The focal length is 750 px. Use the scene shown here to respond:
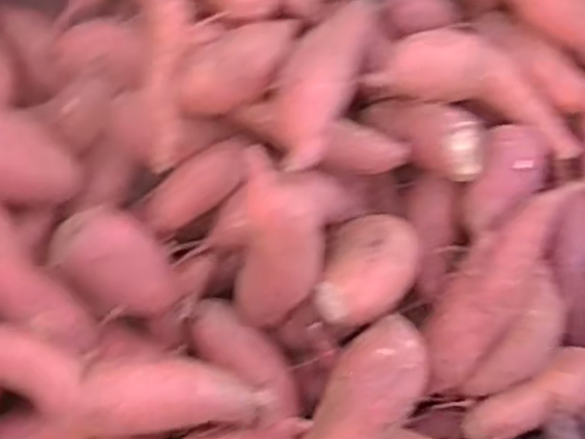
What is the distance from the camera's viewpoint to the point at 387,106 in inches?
21.00

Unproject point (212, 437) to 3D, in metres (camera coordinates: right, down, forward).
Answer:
(-0.050, 0.135, 0.452)

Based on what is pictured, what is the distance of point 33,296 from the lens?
45.1 cm

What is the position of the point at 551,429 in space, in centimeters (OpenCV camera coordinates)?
(18.0, 14.7, 52.7)

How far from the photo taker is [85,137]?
495mm

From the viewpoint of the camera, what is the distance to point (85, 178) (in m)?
0.50

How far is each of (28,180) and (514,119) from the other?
33.3 centimetres

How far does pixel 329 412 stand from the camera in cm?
47.0

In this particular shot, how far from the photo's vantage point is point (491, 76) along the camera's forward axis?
1.755 feet

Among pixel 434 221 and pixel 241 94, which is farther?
pixel 434 221

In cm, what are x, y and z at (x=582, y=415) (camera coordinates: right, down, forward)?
(20.5, 14.0, 54.0)

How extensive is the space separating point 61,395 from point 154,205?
0.470ft

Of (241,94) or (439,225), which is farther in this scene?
(439,225)

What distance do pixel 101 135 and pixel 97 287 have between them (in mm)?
106

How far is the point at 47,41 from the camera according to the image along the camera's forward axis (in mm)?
524

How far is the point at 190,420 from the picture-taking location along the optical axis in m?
0.43

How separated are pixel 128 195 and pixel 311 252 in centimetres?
13.5

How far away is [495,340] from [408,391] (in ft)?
0.28

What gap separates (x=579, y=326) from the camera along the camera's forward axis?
0.61 m

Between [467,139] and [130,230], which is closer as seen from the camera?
[130,230]

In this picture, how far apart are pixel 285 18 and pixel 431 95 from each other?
0.369ft
